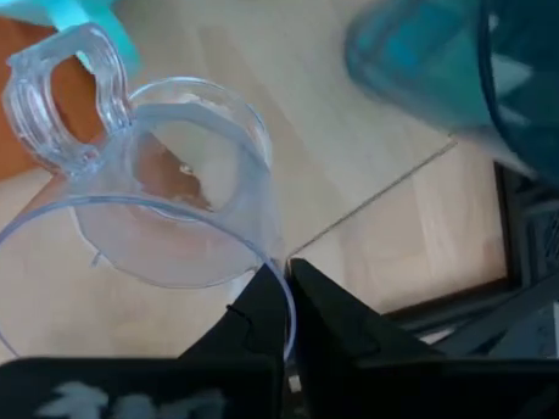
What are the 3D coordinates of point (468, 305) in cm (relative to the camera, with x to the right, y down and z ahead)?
(15.4, 7.9, 33.5)

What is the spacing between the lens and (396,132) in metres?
0.29

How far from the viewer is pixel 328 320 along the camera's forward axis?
70 millimetres

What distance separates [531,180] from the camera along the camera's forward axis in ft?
0.99

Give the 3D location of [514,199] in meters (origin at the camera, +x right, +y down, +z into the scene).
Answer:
(0.175, -0.008, 0.306)

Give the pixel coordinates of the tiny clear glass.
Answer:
[141,206]

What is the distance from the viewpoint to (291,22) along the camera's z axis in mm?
261

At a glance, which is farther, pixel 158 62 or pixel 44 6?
pixel 158 62

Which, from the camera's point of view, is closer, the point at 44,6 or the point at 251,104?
the point at 44,6

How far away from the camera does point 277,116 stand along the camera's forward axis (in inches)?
11.04

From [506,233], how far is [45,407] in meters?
0.36

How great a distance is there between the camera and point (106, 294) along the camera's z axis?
12.34 inches

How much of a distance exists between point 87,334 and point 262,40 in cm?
27.7

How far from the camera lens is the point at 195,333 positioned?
334mm

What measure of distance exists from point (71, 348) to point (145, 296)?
0.284 ft

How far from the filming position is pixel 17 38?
241 mm

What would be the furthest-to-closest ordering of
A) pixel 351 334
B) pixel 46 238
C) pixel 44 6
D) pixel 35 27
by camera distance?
pixel 46 238, pixel 35 27, pixel 44 6, pixel 351 334

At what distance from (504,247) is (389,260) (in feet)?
0.32
